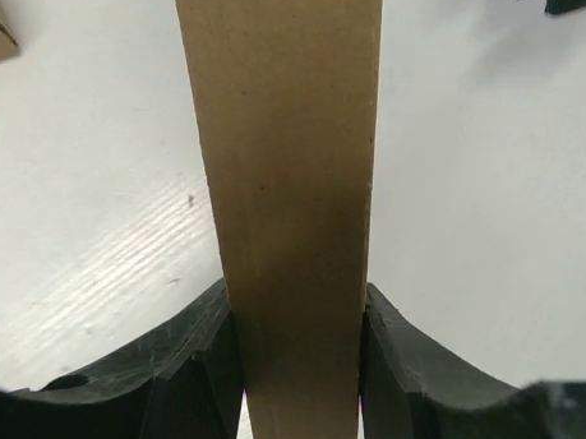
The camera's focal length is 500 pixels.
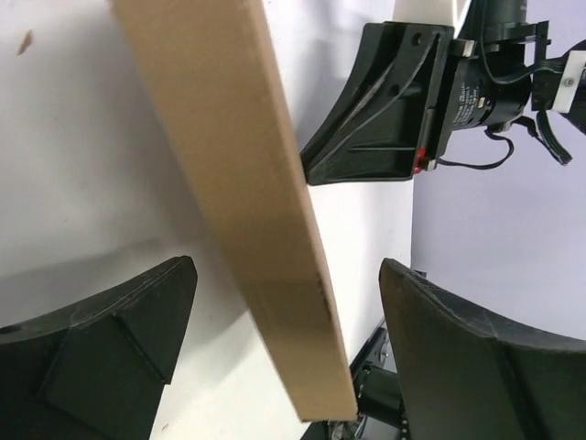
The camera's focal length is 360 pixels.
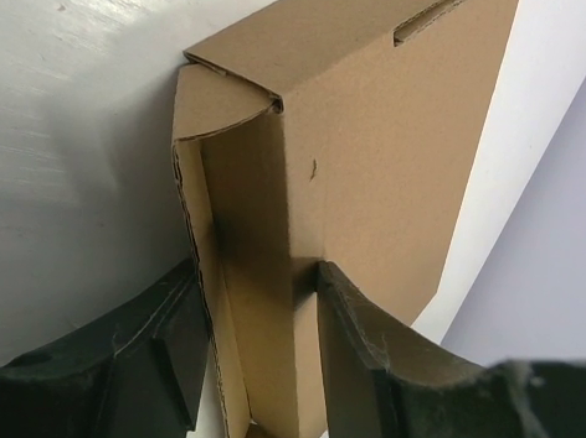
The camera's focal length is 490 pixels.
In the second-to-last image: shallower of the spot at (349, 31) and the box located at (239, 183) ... the box located at (239, 183)
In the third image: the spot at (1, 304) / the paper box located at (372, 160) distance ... 10 cm
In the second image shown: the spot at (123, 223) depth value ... 16 cm
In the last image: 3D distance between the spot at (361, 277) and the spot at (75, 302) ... 10 cm
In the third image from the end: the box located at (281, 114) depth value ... 9 cm
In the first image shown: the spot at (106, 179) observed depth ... 35 cm
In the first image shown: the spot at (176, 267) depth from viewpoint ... 35 cm
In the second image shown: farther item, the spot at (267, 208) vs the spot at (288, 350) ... the spot at (288, 350)
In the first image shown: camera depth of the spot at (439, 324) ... 39 cm
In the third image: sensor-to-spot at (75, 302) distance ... 12 cm
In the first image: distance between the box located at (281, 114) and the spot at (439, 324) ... 34 cm
